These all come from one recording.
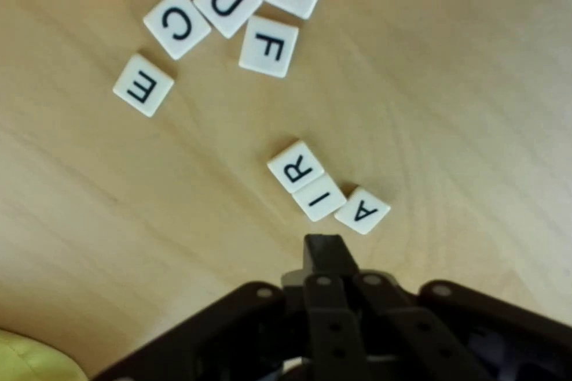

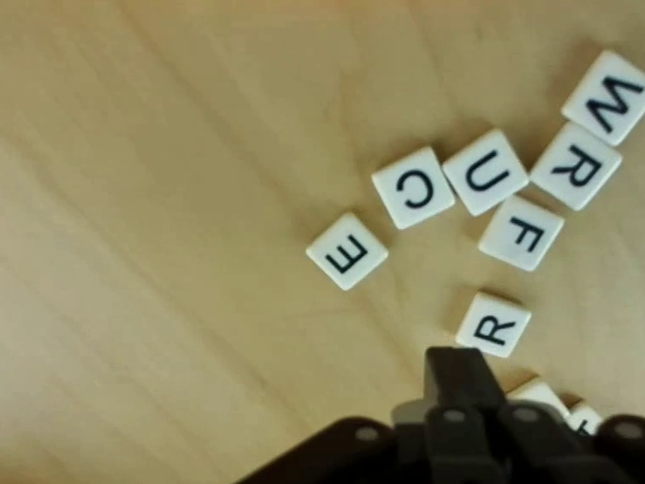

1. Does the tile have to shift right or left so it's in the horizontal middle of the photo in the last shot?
left
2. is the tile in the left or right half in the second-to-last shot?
left
